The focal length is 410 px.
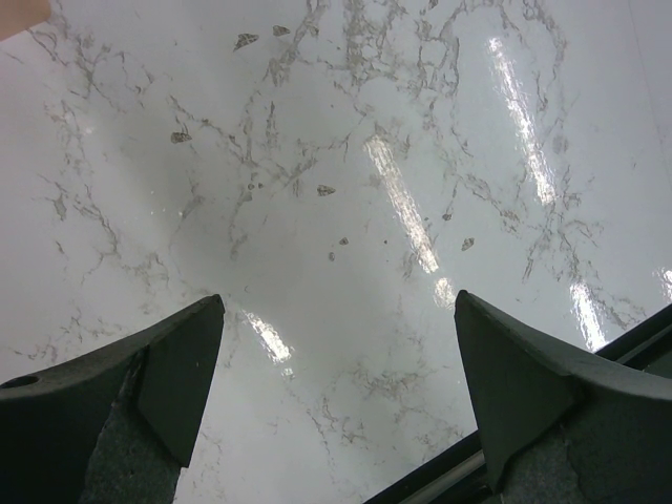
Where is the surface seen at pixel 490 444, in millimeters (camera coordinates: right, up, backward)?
(42, -54, -115)

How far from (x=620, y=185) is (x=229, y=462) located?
0.337 metres

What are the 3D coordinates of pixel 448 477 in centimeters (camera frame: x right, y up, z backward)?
(8.3, -17.4, -31.8)

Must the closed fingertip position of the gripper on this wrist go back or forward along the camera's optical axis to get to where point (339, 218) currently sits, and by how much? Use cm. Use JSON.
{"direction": "forward", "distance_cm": 10.5}

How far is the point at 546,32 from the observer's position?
10.23 inches

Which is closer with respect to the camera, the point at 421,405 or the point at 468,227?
the point at 468,227

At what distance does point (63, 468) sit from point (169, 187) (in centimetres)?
18.3

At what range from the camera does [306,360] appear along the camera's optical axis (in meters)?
0.268

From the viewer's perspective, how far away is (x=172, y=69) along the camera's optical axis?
0.706 ft

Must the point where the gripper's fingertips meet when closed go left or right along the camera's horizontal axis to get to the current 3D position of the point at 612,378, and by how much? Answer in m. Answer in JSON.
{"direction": "right", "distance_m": 0.051}

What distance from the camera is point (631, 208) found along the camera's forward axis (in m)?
0.305

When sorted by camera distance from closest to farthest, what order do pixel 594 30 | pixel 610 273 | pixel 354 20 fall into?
pixel 354 20 → pixel 594 30 → pixel 610 273

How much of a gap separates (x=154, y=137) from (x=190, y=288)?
86 mm

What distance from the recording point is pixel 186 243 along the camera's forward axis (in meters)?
0.235

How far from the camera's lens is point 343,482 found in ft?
0.969

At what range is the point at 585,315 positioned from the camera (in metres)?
0.316

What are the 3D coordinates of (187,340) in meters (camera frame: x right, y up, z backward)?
(-0.043, -0.024, -0.115)

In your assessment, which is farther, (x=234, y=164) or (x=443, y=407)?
(x=443, y=407)

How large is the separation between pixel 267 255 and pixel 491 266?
15.4 centimetres

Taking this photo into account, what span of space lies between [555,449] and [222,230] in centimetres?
20.1

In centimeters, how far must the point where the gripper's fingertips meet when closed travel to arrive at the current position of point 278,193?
11.3

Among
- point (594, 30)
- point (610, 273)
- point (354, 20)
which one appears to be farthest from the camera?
point (610, 273)

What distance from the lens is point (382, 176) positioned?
25.5 centimetres

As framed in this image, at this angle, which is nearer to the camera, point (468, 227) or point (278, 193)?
point (278, 193)

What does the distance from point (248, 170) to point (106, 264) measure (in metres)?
0.094

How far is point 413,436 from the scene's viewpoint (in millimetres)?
301

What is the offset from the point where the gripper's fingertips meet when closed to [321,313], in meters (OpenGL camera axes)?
(-0.011, -0.020, -0.115)
